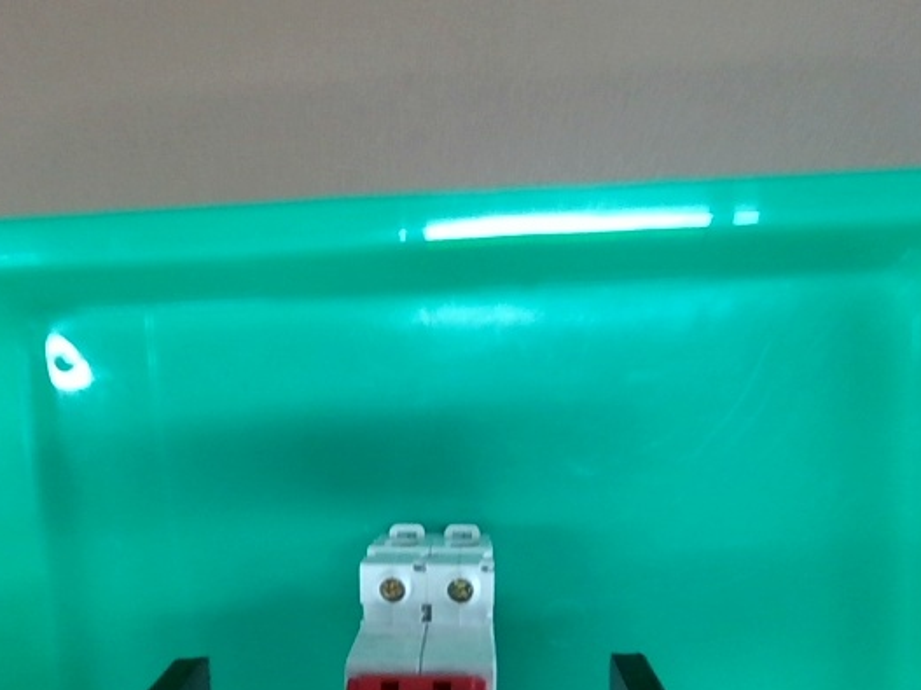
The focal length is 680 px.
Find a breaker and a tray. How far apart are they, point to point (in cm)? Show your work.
Breaker: pixel (422, 664), depth ≈ 16.3 cm
Tray: pixel (713, 406), depth ≈ 21.3 cm
Gap across the image ≈ 11.0 cm
Depth gap = 21.3 - 16.3 = 5.0 cm
Total distance = √(gap across the image² + depth gap²) = √(11.0² + 5.0²) = 12.1 cm
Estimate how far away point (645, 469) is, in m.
0.215
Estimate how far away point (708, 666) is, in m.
0.220
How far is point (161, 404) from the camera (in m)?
0.218
